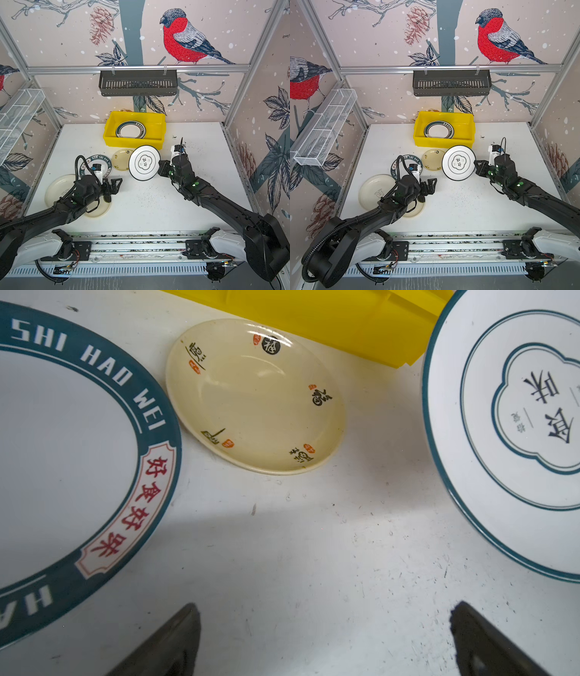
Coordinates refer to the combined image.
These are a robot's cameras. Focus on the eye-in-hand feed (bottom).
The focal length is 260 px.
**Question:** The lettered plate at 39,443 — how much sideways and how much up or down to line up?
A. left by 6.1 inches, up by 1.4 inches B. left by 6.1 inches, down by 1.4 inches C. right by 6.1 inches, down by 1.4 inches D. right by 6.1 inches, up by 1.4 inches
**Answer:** A

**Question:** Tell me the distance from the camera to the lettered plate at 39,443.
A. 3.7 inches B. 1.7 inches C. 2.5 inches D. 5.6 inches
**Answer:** D

